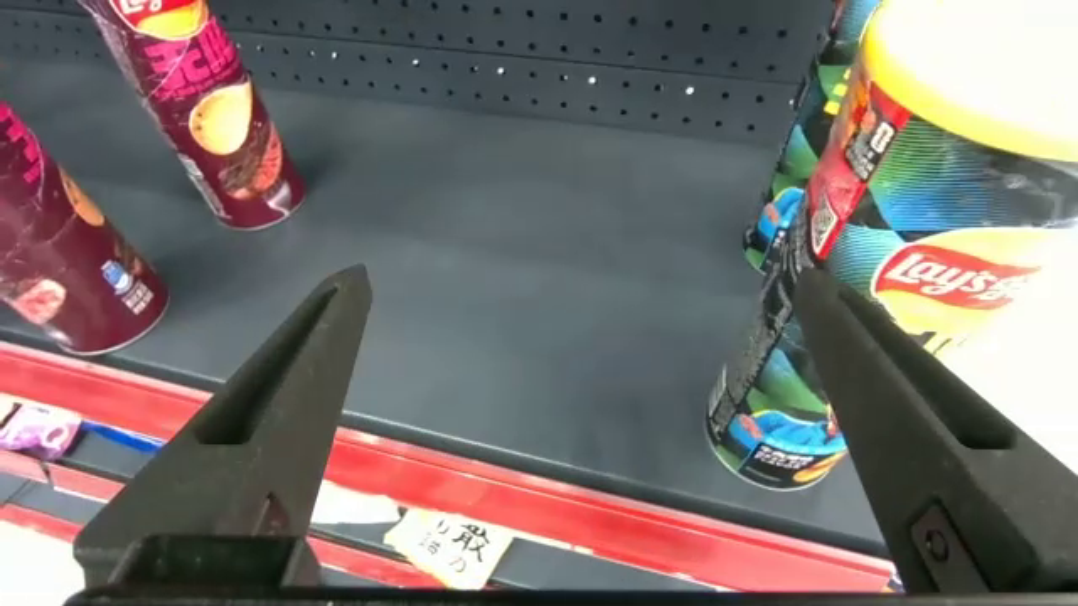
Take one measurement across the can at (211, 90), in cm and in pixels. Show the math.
True size ~ 5.7 cm
Edges: (158, 124), (245, 69)
Size in the image = sqrt((245 - 158)**2 + (124 - 69)**2) = 103 px
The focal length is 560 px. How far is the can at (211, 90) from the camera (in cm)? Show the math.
Distance from the camera = focal length * true size / size in the image = 560 * 5.7 / 103 = 31.0 cm
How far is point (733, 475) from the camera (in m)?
0.259
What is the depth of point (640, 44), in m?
0.393
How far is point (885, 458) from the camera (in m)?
0.088
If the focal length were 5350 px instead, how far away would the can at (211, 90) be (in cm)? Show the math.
Distance from the camera = focal length * true size / size in the image = 5350 * 5.7 / 103 = 296.1 cm
